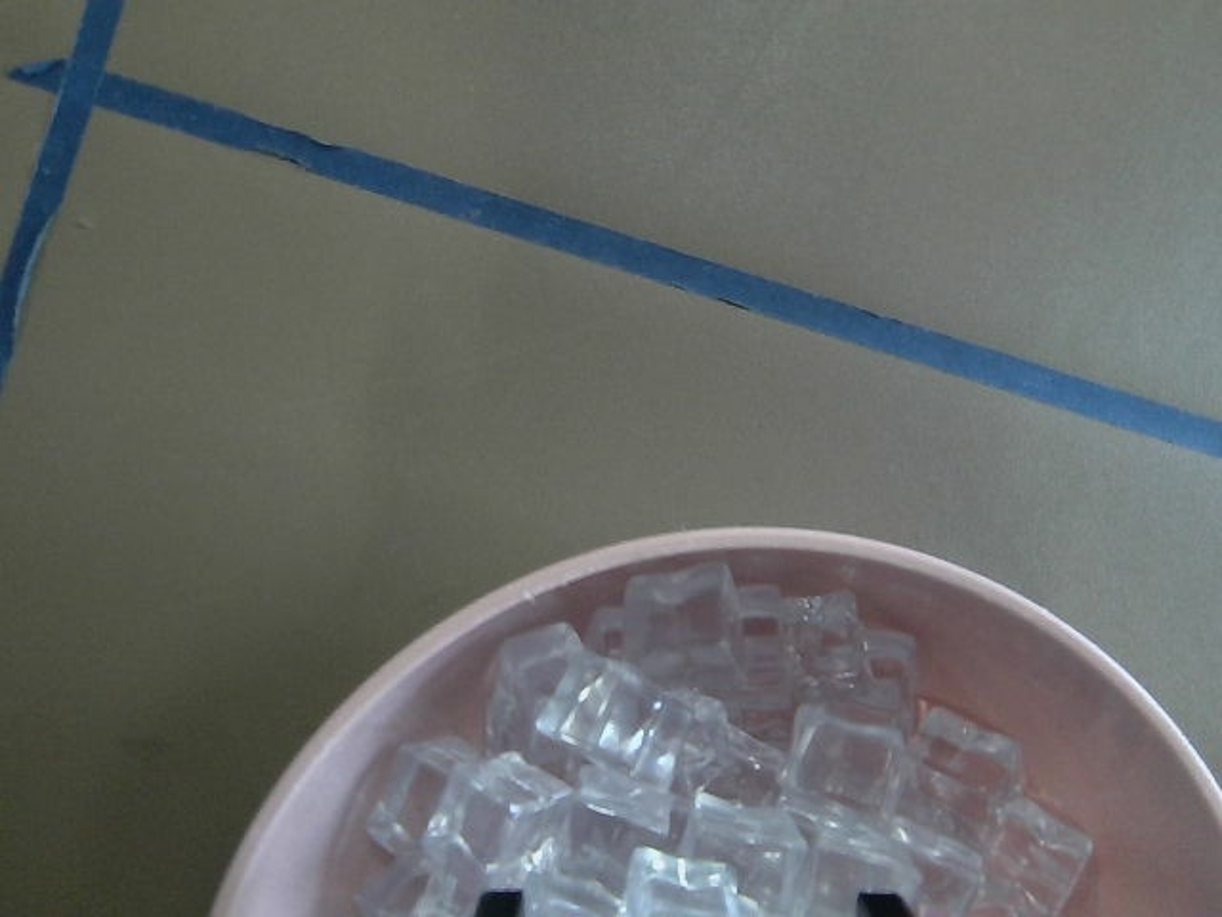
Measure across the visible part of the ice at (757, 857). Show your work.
Actual span: about 2.7 cm
Opposite edges: (681, 840), (802, 868)
Span in pixels = sqrt((802 - 681)^2 + (868 - 840)^2) = 124 px
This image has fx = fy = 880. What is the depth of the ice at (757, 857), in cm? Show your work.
Depth = focal length * actual span / span in pixels = 880 * 2.7 / 124 = 19.2 cm
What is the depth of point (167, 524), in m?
0.247
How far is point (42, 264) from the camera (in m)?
0.244
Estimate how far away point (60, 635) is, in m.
0.246
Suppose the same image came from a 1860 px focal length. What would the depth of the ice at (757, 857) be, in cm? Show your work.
Depth = focal length * actual span / span in pixels = 1860 * 2.7 / 124 = 40.5 cm
